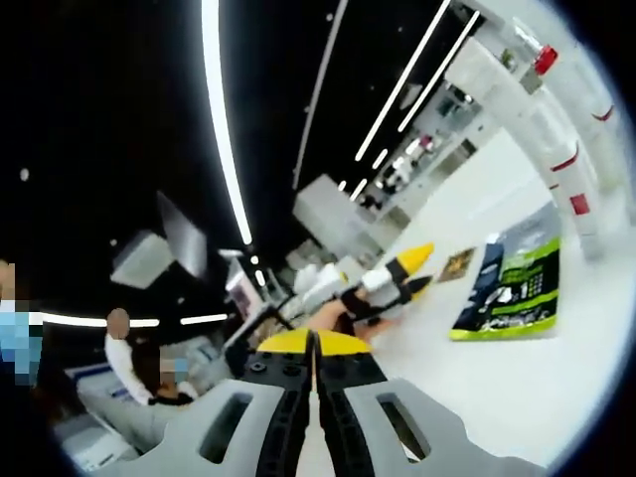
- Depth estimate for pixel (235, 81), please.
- around 177.0cm
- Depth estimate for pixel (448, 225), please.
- around 45.7cm
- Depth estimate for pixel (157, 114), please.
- around 139.3cm
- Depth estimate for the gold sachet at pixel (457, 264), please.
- around 28.0cm
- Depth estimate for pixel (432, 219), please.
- around 63.8cm
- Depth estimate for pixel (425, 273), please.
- around 36.3cm
